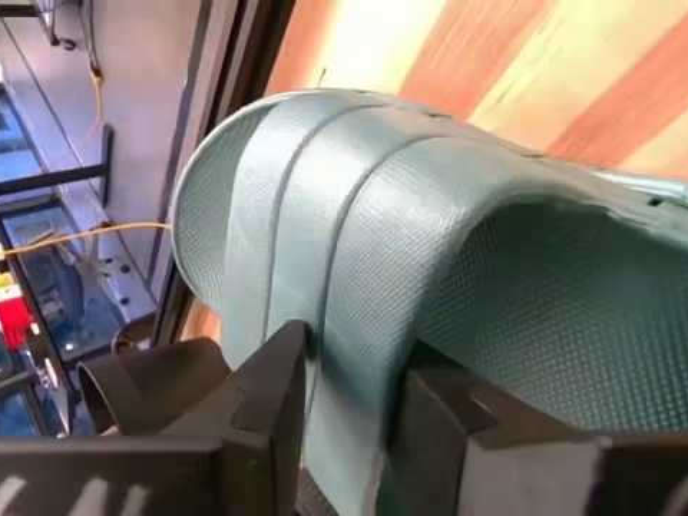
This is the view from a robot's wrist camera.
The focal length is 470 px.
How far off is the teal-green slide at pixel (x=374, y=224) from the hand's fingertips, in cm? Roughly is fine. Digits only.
3
